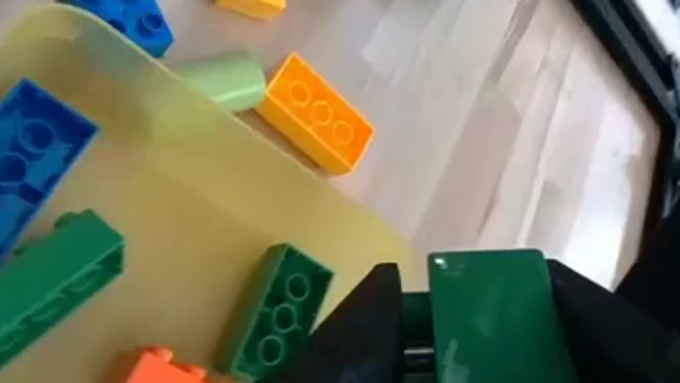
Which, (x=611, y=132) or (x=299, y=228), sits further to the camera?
(x=611, y=132)

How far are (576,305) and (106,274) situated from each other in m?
0.20

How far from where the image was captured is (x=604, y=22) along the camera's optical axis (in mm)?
552

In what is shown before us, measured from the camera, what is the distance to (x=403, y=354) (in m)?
0.09

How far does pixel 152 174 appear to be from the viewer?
28.1 centimetres

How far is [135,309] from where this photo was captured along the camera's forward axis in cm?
26.5

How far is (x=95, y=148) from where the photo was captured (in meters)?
0.27

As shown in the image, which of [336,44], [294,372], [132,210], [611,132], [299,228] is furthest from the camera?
[611,132]

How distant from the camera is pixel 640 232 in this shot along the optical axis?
1.798 ft

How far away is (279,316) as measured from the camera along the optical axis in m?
0.29

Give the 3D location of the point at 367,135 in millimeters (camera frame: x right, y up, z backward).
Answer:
(17, 31, -335)

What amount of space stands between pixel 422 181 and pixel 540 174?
13.6 centimetres

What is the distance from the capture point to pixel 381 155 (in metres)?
0.37

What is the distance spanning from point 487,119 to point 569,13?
0.630ft

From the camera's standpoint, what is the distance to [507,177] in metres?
0.44

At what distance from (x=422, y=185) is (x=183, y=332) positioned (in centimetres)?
17.9

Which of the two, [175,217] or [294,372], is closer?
[294,372]

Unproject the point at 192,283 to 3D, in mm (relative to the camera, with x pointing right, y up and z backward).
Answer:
(-67, -43, -282)

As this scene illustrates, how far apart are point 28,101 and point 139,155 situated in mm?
52

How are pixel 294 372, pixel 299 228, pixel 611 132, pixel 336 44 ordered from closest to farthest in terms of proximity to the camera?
pixel 294 372, pixel 299 228, pixel 336 44, pixel 611 132

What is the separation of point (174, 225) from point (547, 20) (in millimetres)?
393

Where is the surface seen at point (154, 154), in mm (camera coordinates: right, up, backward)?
(-84, 17, -283)

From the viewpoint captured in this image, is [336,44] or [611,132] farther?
[611,132]
